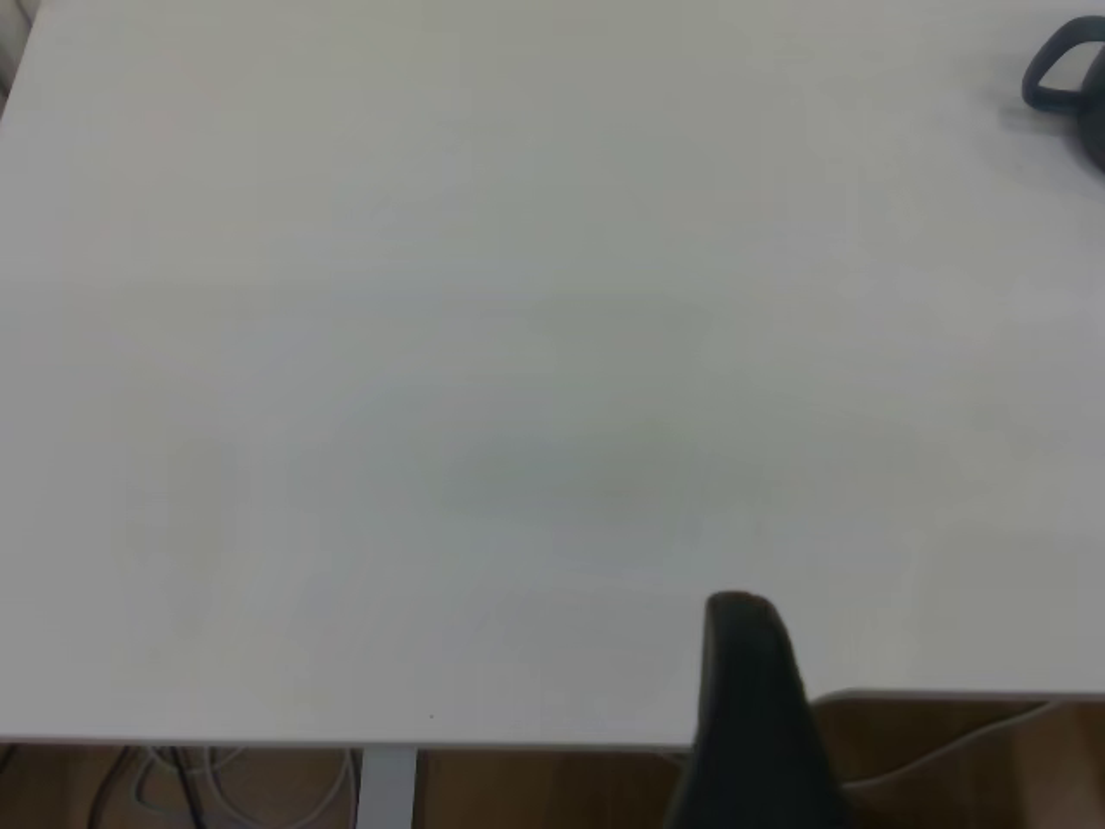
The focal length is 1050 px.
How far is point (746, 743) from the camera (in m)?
0.092
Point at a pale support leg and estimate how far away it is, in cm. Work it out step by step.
Pixel: (389, 769)
Endpoints: (361, 787), (414, 789)
Size in pixels = sqrt((414 - 361)^2 + (789 - 787)^2) = 53 px
Real size ≈ 6.2 cm
Depth = focal length * real size / size in pixels = 1050 * 6.2 / 53 = 122.8 cm
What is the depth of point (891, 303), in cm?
53.9
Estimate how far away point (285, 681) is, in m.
0.459
